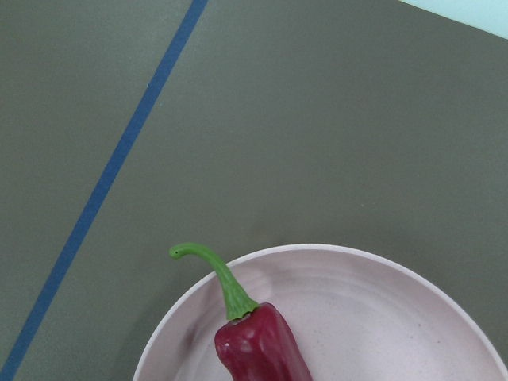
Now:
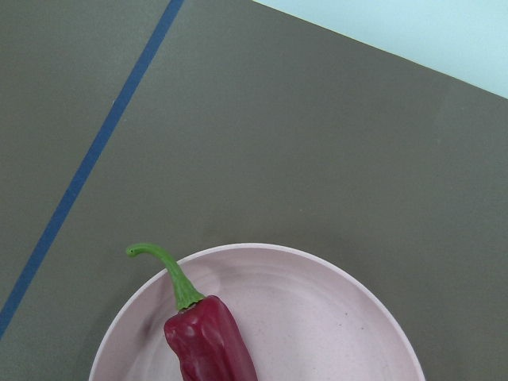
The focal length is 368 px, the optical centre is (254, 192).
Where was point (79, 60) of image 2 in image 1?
[109, 38]
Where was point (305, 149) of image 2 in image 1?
[368, 135]
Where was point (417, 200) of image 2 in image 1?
[500, 194]
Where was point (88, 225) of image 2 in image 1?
[122, 221]
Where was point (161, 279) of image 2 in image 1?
[208, 284]
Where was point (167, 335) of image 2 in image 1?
[219, 348]
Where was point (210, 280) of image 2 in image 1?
[261, 284]
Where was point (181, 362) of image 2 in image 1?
[235, 380]
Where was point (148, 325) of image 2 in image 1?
[192, 334]
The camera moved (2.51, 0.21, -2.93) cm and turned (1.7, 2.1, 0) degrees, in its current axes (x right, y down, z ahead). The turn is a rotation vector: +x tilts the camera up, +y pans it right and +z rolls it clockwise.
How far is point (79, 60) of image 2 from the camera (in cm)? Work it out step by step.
Match in image 1: (109, 38)
Lens distortion: small
Corrected for the turn = (109, 38) rotated by (-1.7, -2.1, 0) degrees = (95, 48)
Shift in x = 95 - 79 = 16 px
Pixels from centre = 95 - 254 = -159 px
Depth = (focal length * move right - pixels from centre * move ahead) / shift = (368 * 2.51 - (-159) * (-2.93)) / 16 = (923.68 - 465.87) / 16 = 457.81 / 16 = 28.6 cm
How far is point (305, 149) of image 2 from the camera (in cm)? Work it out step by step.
Match in image 1: (368, 135)
Lens distortion: small
Corrected for the turn = (368, 135) rotated by (-1.7, -2.1, 0) degrees = (353, 147)
Shift in x = 353 - 305 = 48 px
Pixels from centre = 353 - 254 = 99 px
Depth = (focal length * move right - pixels from centre * move ahead) / shift = (368 * 2.51 - 99 * (-2.93)) / 48 = (923.68 - (-290.07)) / 48 = 1213.75 / 48 = 25.3 cm
